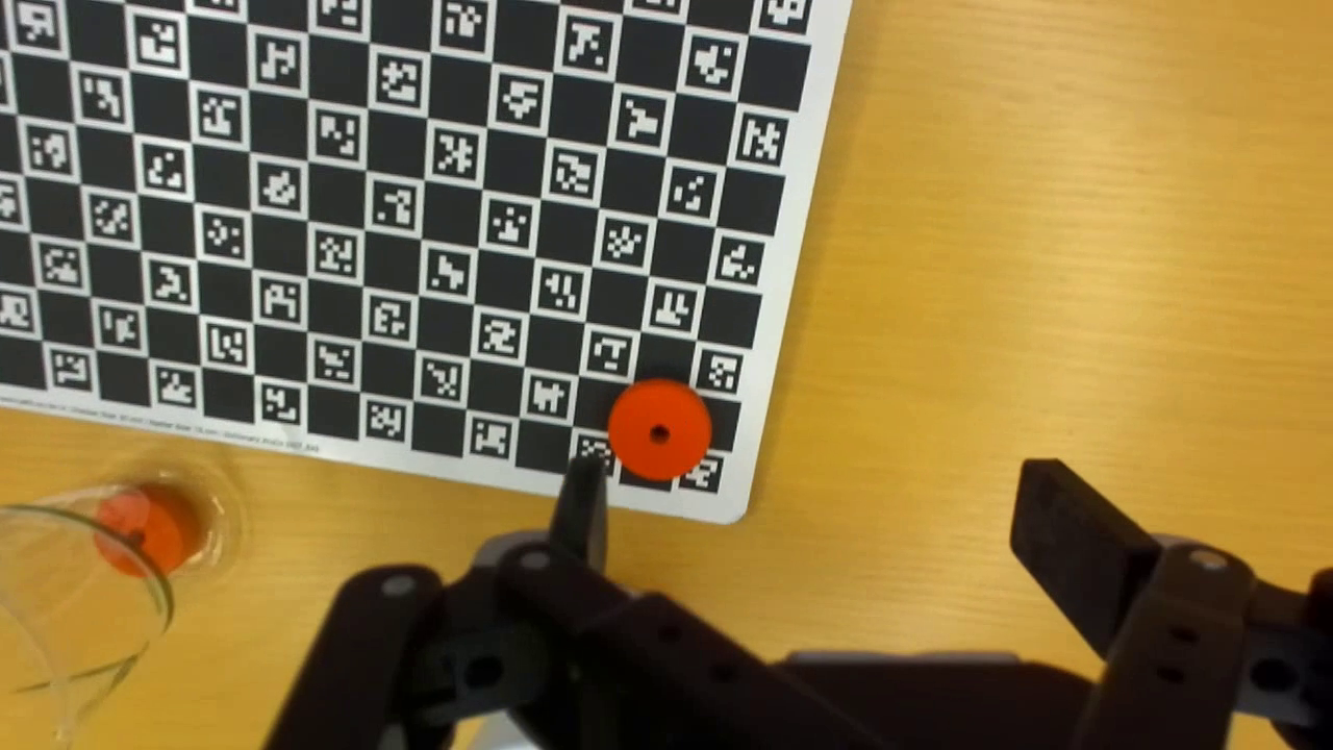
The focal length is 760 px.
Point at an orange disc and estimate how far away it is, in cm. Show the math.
Location: (659, 428)
Opposite edges: (608, 430), (711, 430)
Span in pixels = 711 - 608 = 103 px
Physical span ≈ 3.7 cm
Depth = focal length × physical span / span in pixels = 760 × 3.7 / 103 = 27.3 cm
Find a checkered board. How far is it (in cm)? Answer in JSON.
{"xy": [391, 220], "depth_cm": 26.4}
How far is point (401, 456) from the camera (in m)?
0.29
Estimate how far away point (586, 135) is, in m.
0.25
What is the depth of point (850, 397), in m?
0.29
